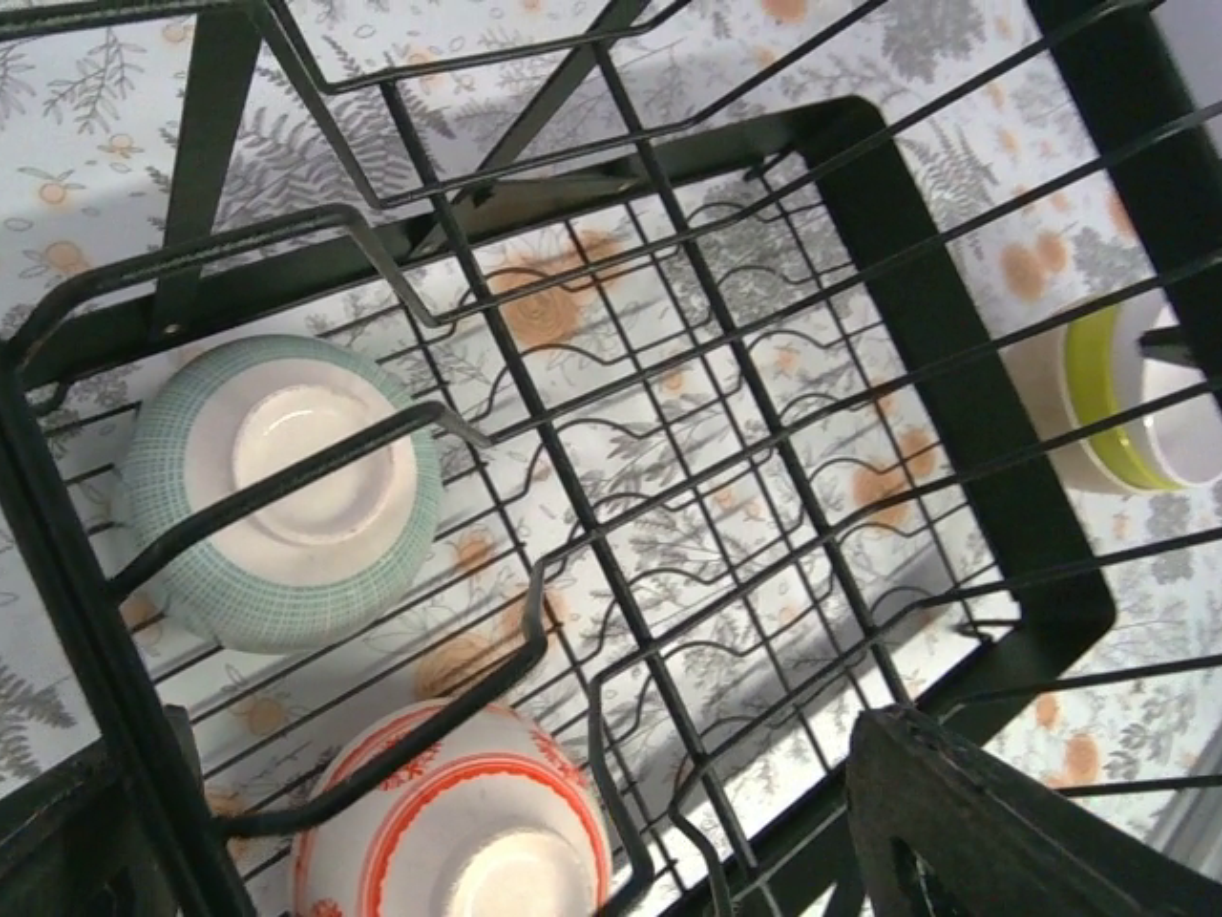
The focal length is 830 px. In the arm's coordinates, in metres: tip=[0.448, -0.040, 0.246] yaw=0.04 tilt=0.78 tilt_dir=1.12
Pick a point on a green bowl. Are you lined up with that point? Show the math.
Green bowl: pixel (262, 616)
Spot straight below the gripper: (259, 688)
Error right in the picture ≈ -0.009 m
Error up in the picture ≈ 0.023 m
Picture right, in the arm's axes = (cos(yaw), sin(yaw)) = (cos(0.04), sin(0.04)) = (0.999, 0.040)
Picture up, in the arm's axes = (-sin(yaw), cos(yaw)) = (-0.040, 0.999)
Move = error right × picture right + error up × picture up = -0.009 × (0.999, 0.040) + 0.023 × (-0.040, 0.999) = (-0.010, 0.023) m
Target = tip + move = (0.448, -0.040) + (-0.010, 0.023) = (0.438, -0.017) m
Distance to move = √((-0.010)² + 0.023²) = 0.025 m
Lined up (within 0.02 m)? 0.025 ≥ 0.02, so no
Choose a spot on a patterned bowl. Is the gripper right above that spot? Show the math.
Patterned bowl: pixel (308, 564)
Spot straight below the gripper: (259, 688)
Error right in the picture ≈ 0.003 m
Error up in the picture ≈ 0.038 m
Picture right, in the arm's axes = (cos(yaw), sin(yaw)) = (cos(0.04), sin(0.04)) = (0.999, 0.040)
Picture up, in the arm's axes = (-sin(yaw), cos(yaw)) = (-0.040, 0.999)
Move = error right × picture right + error up × picture up = 0.003 × (0.999, 0.040) + 0.038 × (-0.040, 0.999) = (0.001, 0.038) m
Target = tip + move = (0.448, -0.040) + (0.001, 0.038) = (0.449, -0.002) m
Distance to move = √(0.001² + 0.038²) = 0.038 m
Lined up (within 0.02 m)? 0.038 ≥ 0.02, so no
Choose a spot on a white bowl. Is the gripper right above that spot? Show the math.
White bowl: pixel (470, 839)
Spot straight below the gripper: (259, 688)
Error right in the picture ≈ 0.051 m
Error up in the picture ≈ -0.041 m
Picture right, in the arm's axes = (cos(yaw), sin(yaw)) = (cos(0.04), sin(0.04)) = (0.999, 0.040)
Picture up, in the arm's axes = (-sin(yaw), cos(yaw)) = (-0.040, 0.999)
Move = error right × picture right + error up × picture up = 0.051 × (0.999, 0.040) + (-0.041) × (-0.040, 0.999) = (0.053, -0.039) m
Target = tip + move = (0.448, -0.040) + (0.053, -0.039) = (0.501, -0.079) m
Distance to move = √(0.053² + (-0.039)²) = 0.066 m
Lined up (within 0.02 m)? 0.066 ≥ 0.02, so no
